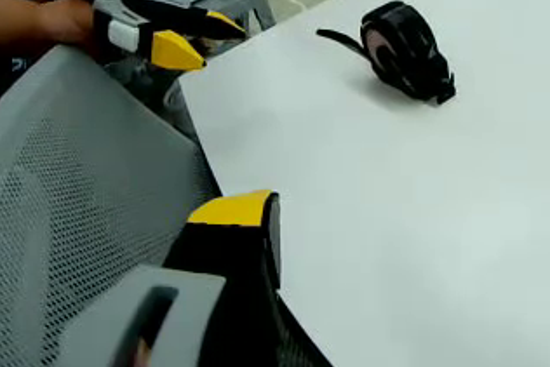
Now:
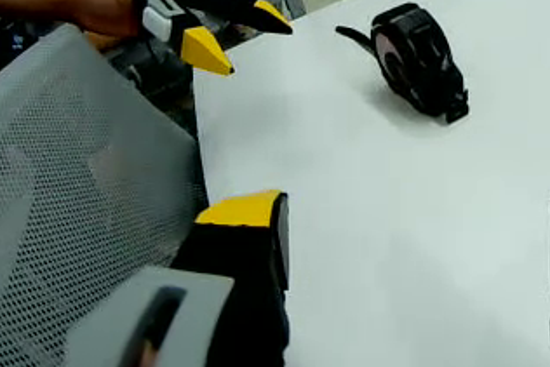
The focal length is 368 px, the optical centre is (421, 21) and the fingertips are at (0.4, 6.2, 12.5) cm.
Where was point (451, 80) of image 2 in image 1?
[437, 67]
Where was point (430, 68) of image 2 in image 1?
[419, 57]
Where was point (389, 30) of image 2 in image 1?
[380, 25]
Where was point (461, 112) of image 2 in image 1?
[449, 94]
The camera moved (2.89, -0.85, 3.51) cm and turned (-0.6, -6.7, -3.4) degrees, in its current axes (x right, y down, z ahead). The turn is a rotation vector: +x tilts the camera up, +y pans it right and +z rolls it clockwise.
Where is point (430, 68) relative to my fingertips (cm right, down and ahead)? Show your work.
Match in image 1: (419, 57)
Lens distortion: small
Without the rotation = (419, 57) rotated by (0.6, 6.7, 3.4) degrees = (460, 54)
Shift in x = 460 − 430 = 30 px
Pixels from centre = 460 − 421 = 39 px
Depth = (focal length × move right − pixels from centre × move ahead) ÷ shift = (368 × 2.89 − 39 × 3.51) ÷ 30 = (1063.52 − 136.89) ÷ 30 = 926.63 ÷ 30 = 30.9 cm
Right of the camera = (x − centre x) × depth ÷ focal length = (430 − 421) × 30.9 ÷ 368 = 0.8 cm
Down from the camera = (y − centre y) × depth ÷ focal length = (68 − 21) × 30.9 ÷ 368 = 3.9 cm
Offset = (right, down, depth) − fingertips = (0.8, 3.9, 30.9) − (0.4, 6.2, 12.5) = (0.4, -2.3, 18.4) cm
Is that point where the fingertips would close? no
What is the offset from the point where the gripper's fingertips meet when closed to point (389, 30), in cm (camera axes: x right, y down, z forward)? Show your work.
Match in image 1: (380, 25)
Lens distortion: small
Without the rotation = (380, 25) rotated by (0.6, 6.7, 3.4) degrees = (423, 20)
Shift in x = 423 − 389 = 34 px
Pixels from centre = 423 − 421 = 2 px
Depth = (focal length × move right − pixels from centre × move ahead) ÷ shift = (368 × 2.89 − 2 × 3.51) ÷ 34 = (1063.52 − 7.02) ÷ 34 = 1056.5 ÷ 34 = 31.1 cm
Right of the camera = (x − centre x) × depth ÷ focal length = (389 − 421) × 31.1 ÷ 368 = -2.7 cm
Down from the camera = (y − centre y) × depth ÷ focal length = (30 − 21) × 31.1 ÷ 368 = 0.8 cm
Offset = (right, down, depth) − fingertips = (-2.7, 0.8, 31.1) − (0.4, 6.2, 12.5) = (-3.1, -5.4, 18.6) cm
Is that point where the fingertips would close? no
